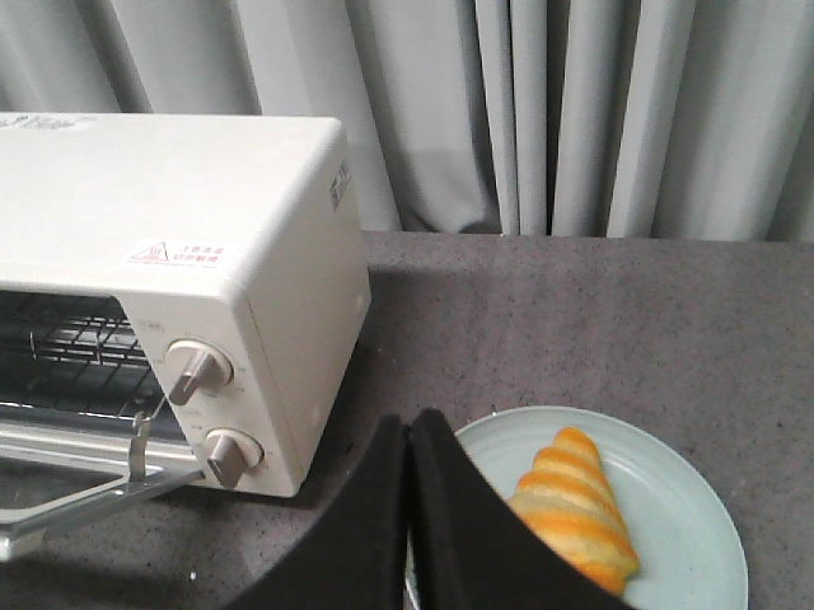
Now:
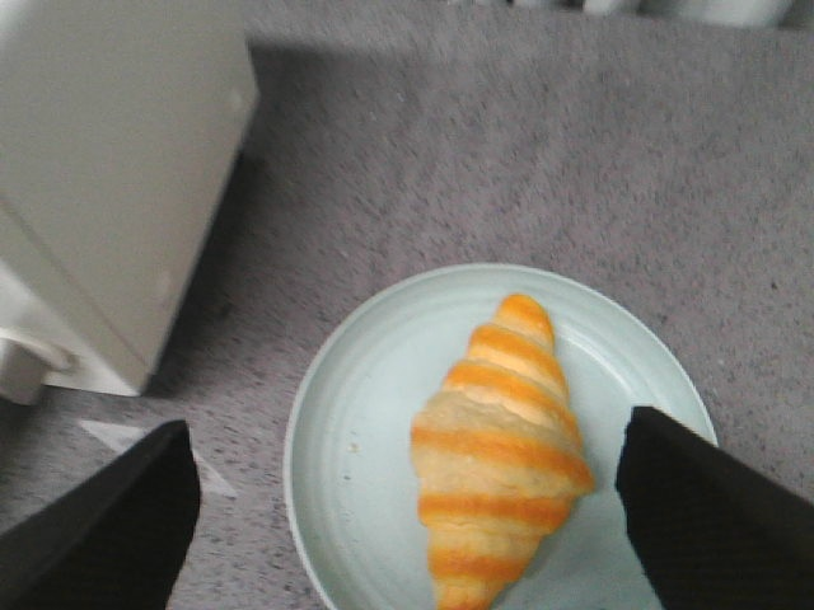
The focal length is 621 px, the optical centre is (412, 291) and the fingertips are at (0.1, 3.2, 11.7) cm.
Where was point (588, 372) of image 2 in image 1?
[632, 489]
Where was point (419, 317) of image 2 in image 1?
[493, 448]
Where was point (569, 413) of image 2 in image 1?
[613, 507]
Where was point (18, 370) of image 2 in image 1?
[232, 459]
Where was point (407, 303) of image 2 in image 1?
[484, 437]
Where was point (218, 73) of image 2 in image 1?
[349, 284]
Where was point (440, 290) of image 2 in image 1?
[509, 427]
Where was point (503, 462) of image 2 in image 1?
[563, 534]
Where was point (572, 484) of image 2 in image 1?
[619, 554]
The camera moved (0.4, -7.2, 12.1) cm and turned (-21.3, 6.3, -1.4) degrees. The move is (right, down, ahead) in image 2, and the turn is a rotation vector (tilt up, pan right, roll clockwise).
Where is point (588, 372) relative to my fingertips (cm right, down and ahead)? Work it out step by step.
Match in image 1: (632, 489)
Lens distortion: small
With the camera's turn undone = (632, 489) rotated by (21.3, -6.3, 1.4) degrees = (547, 253)
Shift in y = 253 - 372 = -119 px
Pixels from centre = 253 - 291 = -38 px
Depth = (focal length * move down - pixels from centre * move ahead) / shift = (621 * (-7.2) - (-38) * 12.1) / (-119) = (-4471.2 - (-459.8)) / (-119) = -4011.4 / (-119) = 33.7 cm
Right of the camera = (x - centre x) * depth / focal length = (588 - 412) * 33.7 / 621 = 9.6 cm
Down from the camera = (y - centre y) * depth / focal length = (372 - 291) * 33.7 / 621 = 4.4 cm
Offset = (right, down, depth) - fingertips = (9.6, 4.4, 33.7) - (0.1, 3.2, 11.7) = (9.5, 1.2, 22.0) cm
Is that point where the fingertips would close? no
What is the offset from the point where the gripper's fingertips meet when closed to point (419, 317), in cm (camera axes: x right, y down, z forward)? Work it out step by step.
Match in image 1: (493, 448)
Lens distortion: small
With the camera's turn undone = (493, 448) rotated by (21.3, -6.3, 1.4) degrees = (421, 214)
Shift in y = 214 - 317 = -103 px
Pixels from centre = 214 - 291 = -77 px
Depth = (focal length * move down - pixels from centre * move ahead) / shift = (621 * (-7.2) - (-77) * 12.1) / (-103) = (-4471.2 - (-931.7)) / (-103) = -3539.5 / (-103) = 34.4 cm
Right of the camera = (x - centre x) * depth / focal length = (419 - 412) * 34.4 / 621 = 0.4 cm
Down from the camera = (y - centre y) * depth / focal length = (317 - 291) * 34.4 / 621 = 1.4 cm
Offset = (right, down, depth) - fingertips = (0.4, 1.4, 34.4) - (0.1, 3.2, 11.7) = (0.3, -1.8, 22.7) cm
Is that point where the fingertips would close? no
